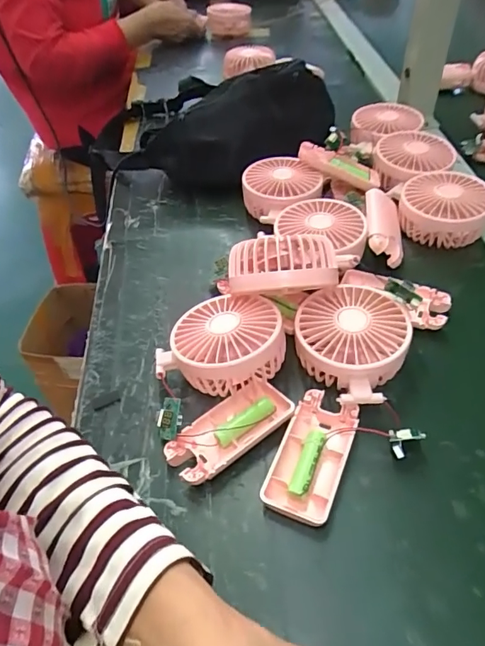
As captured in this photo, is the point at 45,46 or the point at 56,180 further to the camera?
the point at 56,180

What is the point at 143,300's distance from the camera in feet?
1.520

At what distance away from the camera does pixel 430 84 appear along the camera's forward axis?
0.635 metres

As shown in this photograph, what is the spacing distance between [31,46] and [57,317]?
1.835 feet

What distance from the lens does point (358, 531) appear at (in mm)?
304

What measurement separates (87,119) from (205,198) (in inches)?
19.07

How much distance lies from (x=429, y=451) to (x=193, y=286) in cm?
25.8

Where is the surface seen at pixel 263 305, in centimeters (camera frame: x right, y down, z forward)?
(1.7, -1.4, 37.7)

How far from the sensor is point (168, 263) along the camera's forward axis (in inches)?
19.61

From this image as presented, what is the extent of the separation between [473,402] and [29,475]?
0.312 metres

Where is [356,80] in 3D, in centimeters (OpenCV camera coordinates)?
(19.1, -40.4, 78.6)

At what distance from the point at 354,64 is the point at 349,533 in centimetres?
82.4

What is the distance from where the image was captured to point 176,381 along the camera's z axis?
0.393 meters

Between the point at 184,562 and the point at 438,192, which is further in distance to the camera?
the point at 438,192

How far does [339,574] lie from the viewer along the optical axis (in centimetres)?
28.5

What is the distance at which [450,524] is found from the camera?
0.994ft

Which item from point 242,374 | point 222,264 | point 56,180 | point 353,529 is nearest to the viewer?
point 353,529

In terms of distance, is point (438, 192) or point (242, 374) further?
point (438, 192)

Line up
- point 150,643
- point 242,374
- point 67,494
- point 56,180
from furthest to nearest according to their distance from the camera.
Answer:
point 56,180
point 242,374
point 67,494
point 150,643

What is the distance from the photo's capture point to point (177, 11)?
82.7cm

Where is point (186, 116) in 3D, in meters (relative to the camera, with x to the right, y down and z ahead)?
(-0.064, -0.237, 0.541)

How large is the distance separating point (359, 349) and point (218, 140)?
1.097ft

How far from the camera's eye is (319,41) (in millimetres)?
895
